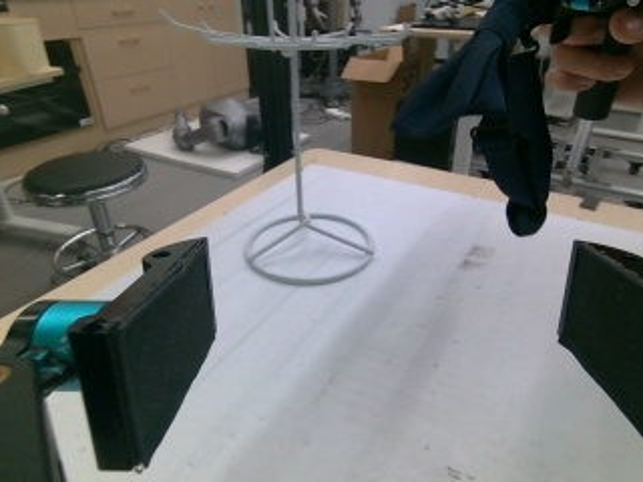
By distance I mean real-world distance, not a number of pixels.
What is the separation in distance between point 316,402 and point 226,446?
0.210 ft

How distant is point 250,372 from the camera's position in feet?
1.068

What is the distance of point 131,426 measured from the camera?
64 millimetres

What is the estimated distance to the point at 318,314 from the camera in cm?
37.8

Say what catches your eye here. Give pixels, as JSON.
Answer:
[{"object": "cloth", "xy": [509, 99]}]

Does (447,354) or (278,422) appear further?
(447,354)

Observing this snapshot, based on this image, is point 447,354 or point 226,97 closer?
point 447,354

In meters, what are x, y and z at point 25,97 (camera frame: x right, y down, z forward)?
(-1.530, -0.744, 2.323)

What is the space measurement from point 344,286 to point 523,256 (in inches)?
7.66

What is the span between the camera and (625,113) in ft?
10.370

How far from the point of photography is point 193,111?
3.127 meters

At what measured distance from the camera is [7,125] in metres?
2.287

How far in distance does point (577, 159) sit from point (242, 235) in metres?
2.049

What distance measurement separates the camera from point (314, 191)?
0.591 metres

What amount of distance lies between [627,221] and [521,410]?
365mm

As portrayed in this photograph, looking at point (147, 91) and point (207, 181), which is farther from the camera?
point (147, 91)

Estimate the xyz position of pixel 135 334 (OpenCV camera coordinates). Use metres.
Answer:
(-0.027, 0.014, 0.066)

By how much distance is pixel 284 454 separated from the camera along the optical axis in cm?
26.8
